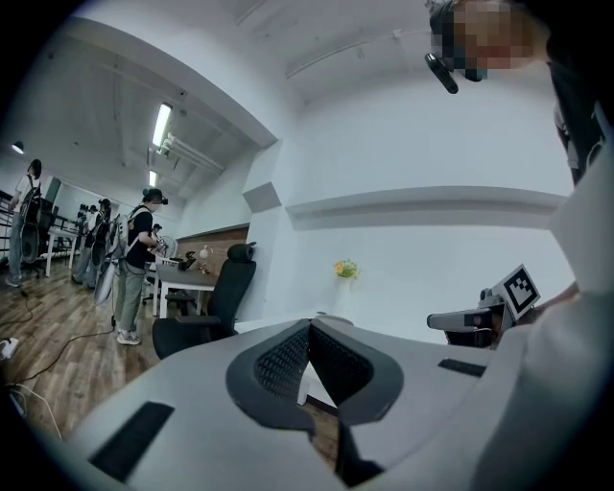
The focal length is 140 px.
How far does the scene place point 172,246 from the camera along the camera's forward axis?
3727 millimetres

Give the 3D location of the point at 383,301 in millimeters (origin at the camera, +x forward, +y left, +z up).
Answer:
(745, -437, -324)

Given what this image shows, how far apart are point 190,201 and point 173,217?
80.9 cm

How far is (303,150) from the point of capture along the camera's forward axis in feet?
4.040

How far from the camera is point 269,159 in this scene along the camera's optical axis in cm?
117.2

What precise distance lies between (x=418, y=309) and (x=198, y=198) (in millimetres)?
4840

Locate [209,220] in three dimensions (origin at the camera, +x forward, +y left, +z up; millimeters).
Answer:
(2246, 1711, 445)

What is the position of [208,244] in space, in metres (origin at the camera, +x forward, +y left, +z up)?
(2.254, 1.724, 0.023)

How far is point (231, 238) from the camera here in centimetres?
184.1

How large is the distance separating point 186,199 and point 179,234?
1358 mm

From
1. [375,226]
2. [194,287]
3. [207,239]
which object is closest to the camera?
[375,226]

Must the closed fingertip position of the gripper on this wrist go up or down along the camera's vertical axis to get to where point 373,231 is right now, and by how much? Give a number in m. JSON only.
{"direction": "up", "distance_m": 0.142}

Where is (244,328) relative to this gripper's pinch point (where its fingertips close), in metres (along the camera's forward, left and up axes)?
(0.347, 0.235, -0.248)

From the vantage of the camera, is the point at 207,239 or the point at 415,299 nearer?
the point at 415,299

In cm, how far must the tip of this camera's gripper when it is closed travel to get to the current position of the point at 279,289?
104.1

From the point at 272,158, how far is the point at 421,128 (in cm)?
116.7

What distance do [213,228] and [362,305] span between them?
7.448ft

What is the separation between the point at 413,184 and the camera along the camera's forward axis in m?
0.643

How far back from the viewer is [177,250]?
382.1cm

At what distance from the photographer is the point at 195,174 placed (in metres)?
2.979

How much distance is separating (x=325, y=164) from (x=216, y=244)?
1.982m

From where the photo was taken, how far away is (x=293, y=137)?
123.8 centimetres

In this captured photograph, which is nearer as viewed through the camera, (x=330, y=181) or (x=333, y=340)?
(x=333, y=340)

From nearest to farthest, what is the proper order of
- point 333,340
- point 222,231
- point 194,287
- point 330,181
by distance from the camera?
1. point 333,340
2. point 330,181
3. point 194,287
4. point 222,231

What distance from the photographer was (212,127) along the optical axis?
1870 millimetres

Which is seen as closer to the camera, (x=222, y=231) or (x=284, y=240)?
(x=284, y=240)

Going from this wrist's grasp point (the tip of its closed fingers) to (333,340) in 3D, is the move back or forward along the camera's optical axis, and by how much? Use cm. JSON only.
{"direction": "back", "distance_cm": 3.3}
